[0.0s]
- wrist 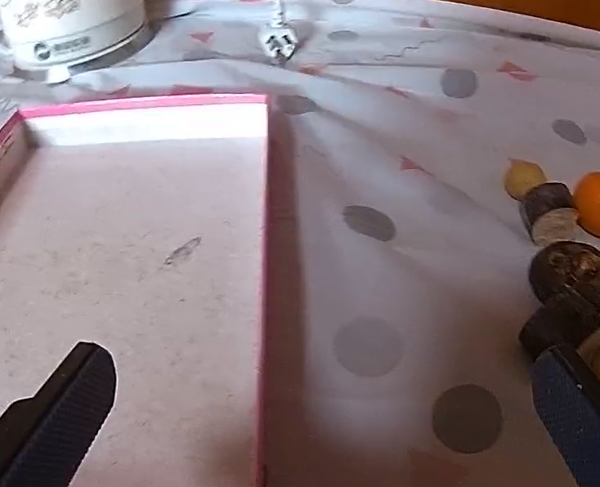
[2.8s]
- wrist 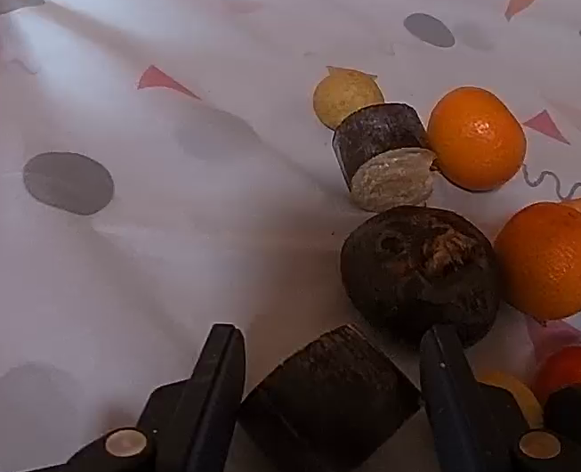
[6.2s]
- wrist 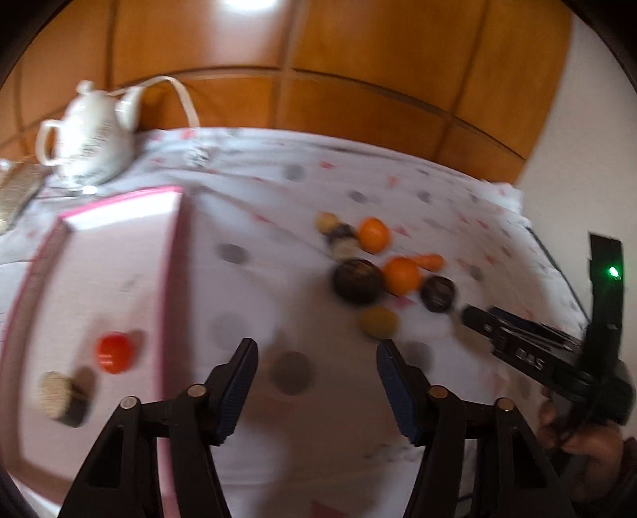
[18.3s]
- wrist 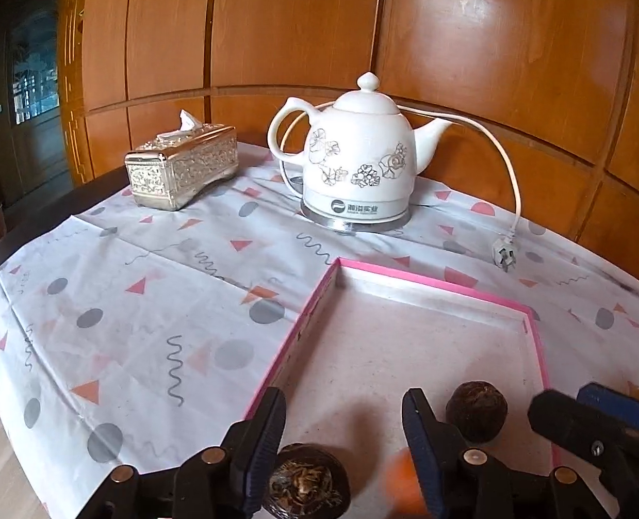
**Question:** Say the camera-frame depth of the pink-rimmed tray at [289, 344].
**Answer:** Looks like 7.9 inches.

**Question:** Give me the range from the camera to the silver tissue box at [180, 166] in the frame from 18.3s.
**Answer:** 16.6 inches or so.

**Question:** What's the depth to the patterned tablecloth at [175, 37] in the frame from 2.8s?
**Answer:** I'd estimate 8.9 inches.

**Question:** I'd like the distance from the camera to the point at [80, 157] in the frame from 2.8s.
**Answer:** I'd say 6.8 inches.

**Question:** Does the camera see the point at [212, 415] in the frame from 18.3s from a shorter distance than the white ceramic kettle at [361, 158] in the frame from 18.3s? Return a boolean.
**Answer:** True

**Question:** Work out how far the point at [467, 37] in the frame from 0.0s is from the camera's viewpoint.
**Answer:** Roughly 17.7 inches.

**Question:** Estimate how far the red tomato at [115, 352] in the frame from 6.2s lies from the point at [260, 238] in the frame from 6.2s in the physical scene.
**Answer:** They're about 6.6 inches apart.

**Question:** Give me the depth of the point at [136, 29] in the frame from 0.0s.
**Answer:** Maybe 17.1 inches.

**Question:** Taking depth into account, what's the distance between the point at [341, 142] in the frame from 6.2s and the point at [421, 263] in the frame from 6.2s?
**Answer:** Somewhere around 12.9 inches.

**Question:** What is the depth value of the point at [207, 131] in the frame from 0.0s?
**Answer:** Maybe 12.6 inches.

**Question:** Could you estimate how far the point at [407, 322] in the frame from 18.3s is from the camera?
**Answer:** Close to 10.0 inches.

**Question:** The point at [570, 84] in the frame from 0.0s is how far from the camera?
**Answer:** 14.2 inches from the camera.

